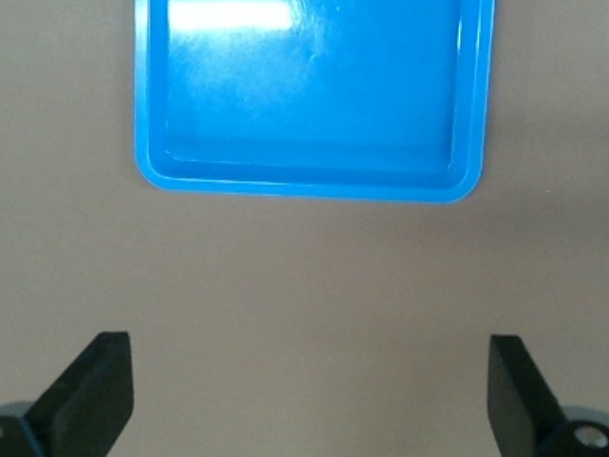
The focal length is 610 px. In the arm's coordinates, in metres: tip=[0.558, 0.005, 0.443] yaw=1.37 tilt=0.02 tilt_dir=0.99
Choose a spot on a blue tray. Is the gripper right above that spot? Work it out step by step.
Blue tray: at (312, 180)
Spot straight below the gripper: (331, 159)
Gap right in the image: about -0.018 m
Gap up in the image: about -0.018 m
Image right, in the arm's axes = (cos(yaw), sin(yaw)) = (cos(1.37), sin(1.37)) = (0.199, 0.980)
Image up, in the arm's axes = (-sin(yaw), cos(yaw)) = (-0.980, 0.199)
Move = gap right * image right + gap up * image up = -0.018 * (0.199, 0.980) + (-0.018) * (-0.980, 0.199) = (0.014, -0.021) m
Goal = tip + move = (0.558, 0.005) + (0.014, -0.021) = (0.572, -0.016) m
Length of the move = sqrt(0.014^2 + (-0.021)^2) = 0.025 m
Lined up (within 0.02 m)? 0.025 >= 0.02, so no
